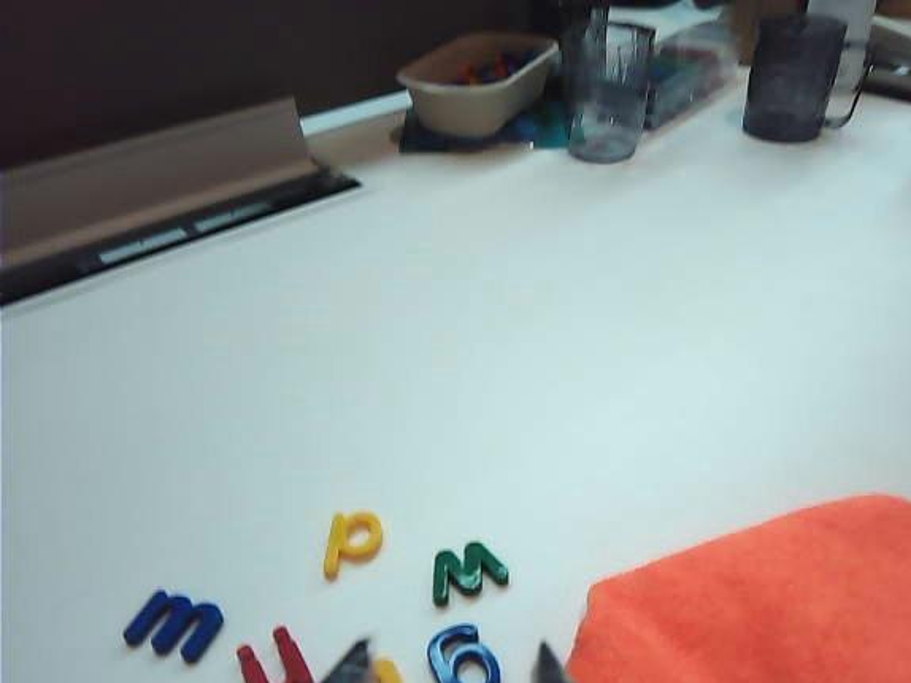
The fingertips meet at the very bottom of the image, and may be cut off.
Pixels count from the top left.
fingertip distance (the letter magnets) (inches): 9
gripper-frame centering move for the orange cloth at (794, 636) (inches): 4 to the right, 5 down
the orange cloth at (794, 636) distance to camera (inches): 10
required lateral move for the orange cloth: right
